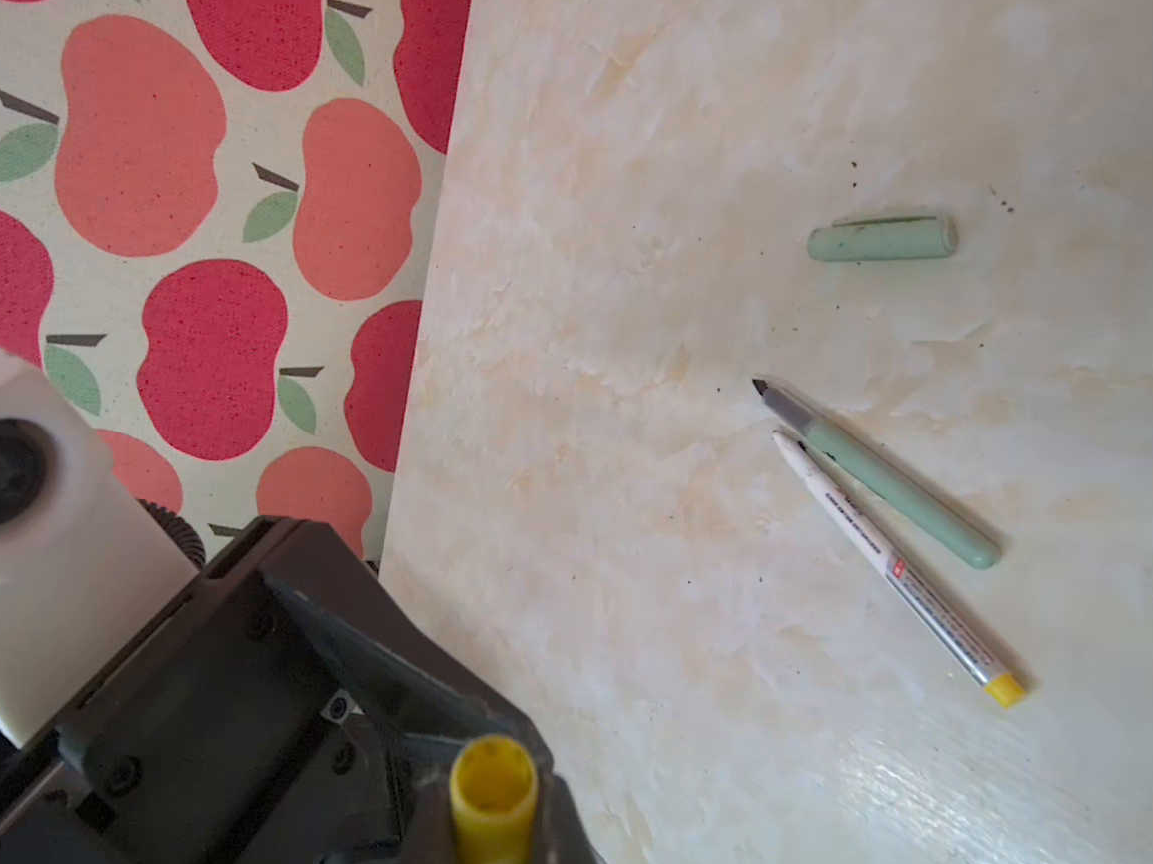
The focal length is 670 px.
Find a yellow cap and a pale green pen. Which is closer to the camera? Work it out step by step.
Yellow cap: pixel (491, 781), depth ≈ 8.4 cm
Pale green pen: pixel (823, 436), depth ≈ 28.7 cm
Depths: 8.4 < 28.7
Answer: yellow cap
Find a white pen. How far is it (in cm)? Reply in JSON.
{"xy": [983, 665], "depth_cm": 22.9}
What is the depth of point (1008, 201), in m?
0.244
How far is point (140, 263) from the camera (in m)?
0.614
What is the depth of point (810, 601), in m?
0.295
